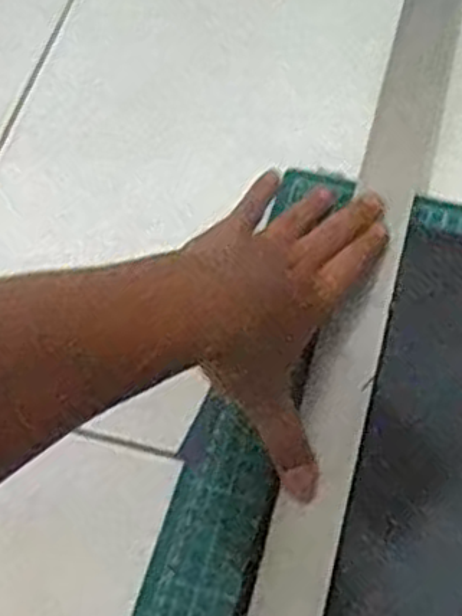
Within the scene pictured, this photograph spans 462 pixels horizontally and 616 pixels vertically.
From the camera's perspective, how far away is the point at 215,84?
24.56 inches

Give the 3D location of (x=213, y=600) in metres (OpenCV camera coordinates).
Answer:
(-0.008, 0.150, 0.484)

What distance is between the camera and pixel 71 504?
1.682 feet

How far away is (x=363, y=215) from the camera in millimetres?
536

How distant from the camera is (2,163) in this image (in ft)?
2.000

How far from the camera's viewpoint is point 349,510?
481mm

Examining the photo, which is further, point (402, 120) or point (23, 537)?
point (402, 120)

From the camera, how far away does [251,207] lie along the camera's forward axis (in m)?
0.521

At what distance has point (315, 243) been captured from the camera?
51.0 cm

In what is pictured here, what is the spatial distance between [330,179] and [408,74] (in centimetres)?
10.0

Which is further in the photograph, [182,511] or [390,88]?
[390,88]

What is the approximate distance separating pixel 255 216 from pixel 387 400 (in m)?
0.129

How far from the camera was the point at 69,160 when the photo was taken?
61.5 cm

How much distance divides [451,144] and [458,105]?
0.032 m

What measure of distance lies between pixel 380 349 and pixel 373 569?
115mm

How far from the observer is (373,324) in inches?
20.05

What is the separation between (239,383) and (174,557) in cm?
9.7

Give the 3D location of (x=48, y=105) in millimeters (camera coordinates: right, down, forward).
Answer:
(-132, -146, 629)

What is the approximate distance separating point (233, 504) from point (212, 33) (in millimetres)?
344

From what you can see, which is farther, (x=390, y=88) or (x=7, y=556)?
(x=390, y=88)

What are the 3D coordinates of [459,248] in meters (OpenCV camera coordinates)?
(0.141, -0.037, 0.534)
